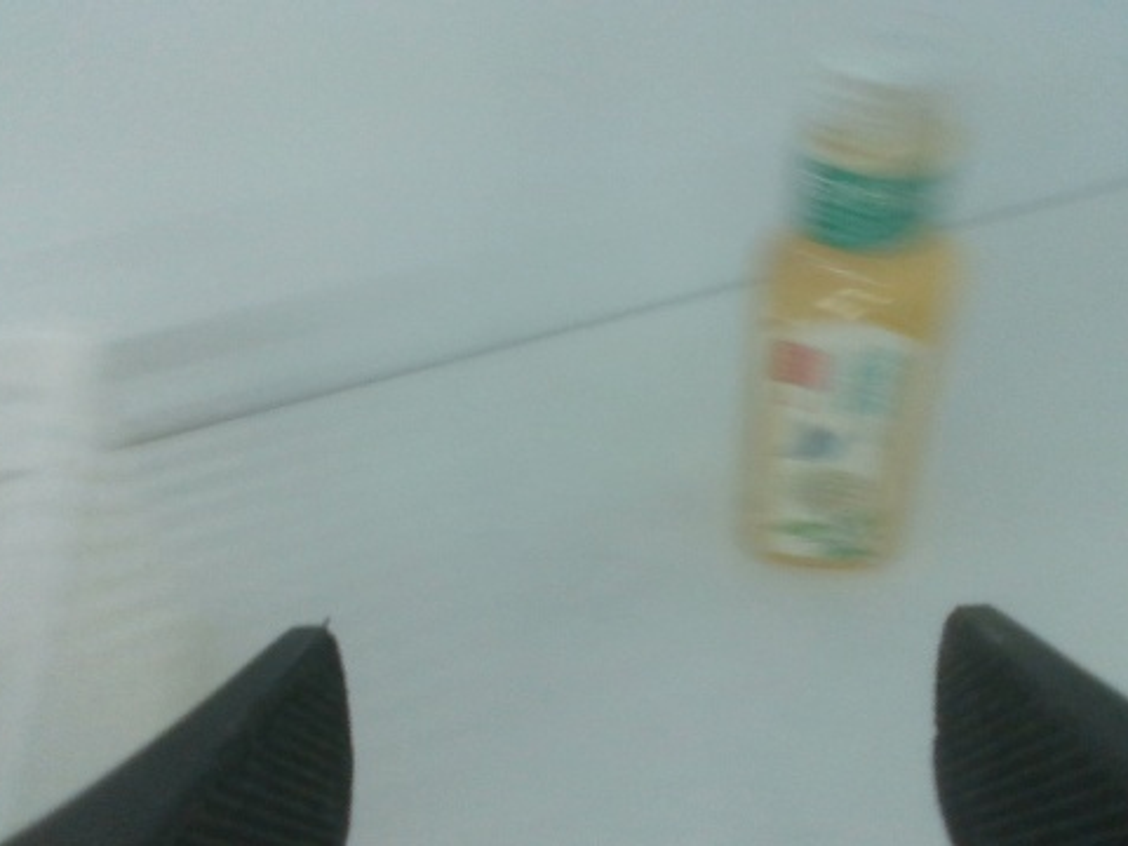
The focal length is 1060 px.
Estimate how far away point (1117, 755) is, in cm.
8.4
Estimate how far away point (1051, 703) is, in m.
0.09
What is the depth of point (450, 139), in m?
0.45
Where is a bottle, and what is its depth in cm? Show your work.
Location: (856, 283)
Edges: (758, 290), (945, 327)
Size in pixels = sqrt((945 - 758)^2 + (327 - 290)^2) = 191 px
True size: about 6.0 cm
Depth = focal length * true size / size in pixels = 1060 * 6.0 / 191 = 33.3 cm
